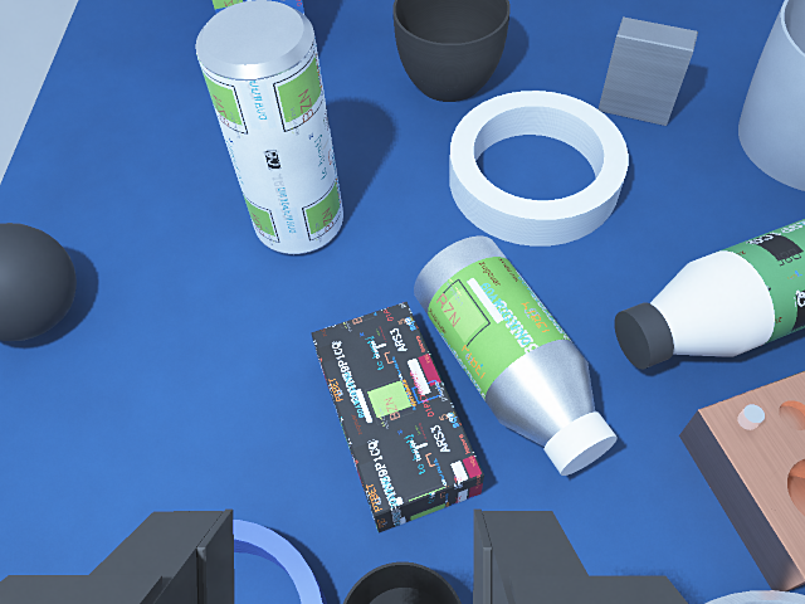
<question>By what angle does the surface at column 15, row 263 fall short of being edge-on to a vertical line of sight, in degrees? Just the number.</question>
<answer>54</answer>
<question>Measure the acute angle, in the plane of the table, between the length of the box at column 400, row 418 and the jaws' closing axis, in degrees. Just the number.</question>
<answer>70</answer>
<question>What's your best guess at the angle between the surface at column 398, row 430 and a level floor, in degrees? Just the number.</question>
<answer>0</answer>
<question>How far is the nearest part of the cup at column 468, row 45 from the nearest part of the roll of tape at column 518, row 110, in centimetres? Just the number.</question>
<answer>1.9</answer>
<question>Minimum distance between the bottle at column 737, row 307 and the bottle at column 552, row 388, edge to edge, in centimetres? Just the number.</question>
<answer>2.8</answer>
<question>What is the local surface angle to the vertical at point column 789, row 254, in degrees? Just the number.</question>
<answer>88</answer>
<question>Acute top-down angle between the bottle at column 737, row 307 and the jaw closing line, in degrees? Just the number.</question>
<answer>22</answer>
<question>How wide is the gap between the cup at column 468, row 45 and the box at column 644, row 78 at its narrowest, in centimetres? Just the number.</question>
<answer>6.6</answer>
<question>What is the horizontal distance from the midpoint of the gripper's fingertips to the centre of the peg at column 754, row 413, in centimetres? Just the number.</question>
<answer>18.5</answer>
